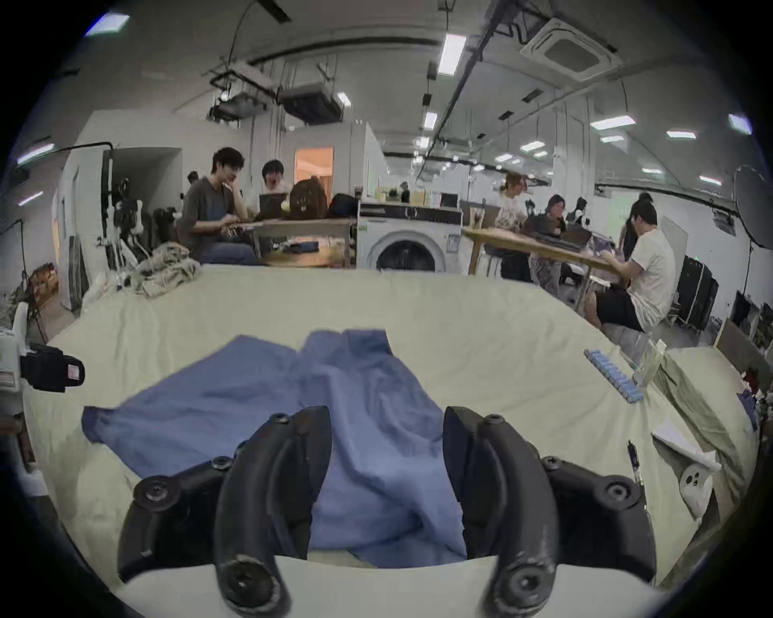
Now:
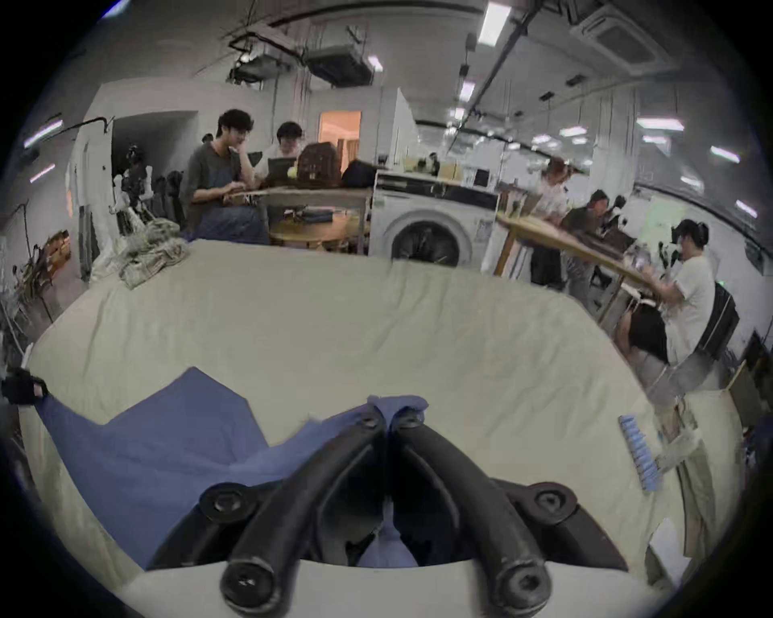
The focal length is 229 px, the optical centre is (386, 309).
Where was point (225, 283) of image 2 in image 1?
[246, 290]
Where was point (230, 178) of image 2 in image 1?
[225, 212]
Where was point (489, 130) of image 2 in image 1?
[454, 156]
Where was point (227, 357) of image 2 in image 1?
[266, 331]
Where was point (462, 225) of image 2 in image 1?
[435, 240]
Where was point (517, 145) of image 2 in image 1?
[481, 167]
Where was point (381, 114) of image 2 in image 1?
[352, 149]
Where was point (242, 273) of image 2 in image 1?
[258, 284]
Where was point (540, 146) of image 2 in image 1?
[504, 165]
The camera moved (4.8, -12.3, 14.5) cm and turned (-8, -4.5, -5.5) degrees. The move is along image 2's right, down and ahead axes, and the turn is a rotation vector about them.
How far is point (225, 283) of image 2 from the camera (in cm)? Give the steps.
In image 1: (246, 290)
Lens distortion: too large to triangulate
Estimated depth ≈ 52.3 cm
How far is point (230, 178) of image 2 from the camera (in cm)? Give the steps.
In image 1: (225, 212)
Lens distortion: too large to triangulate
Estimated depth ≈ 117.2 cm
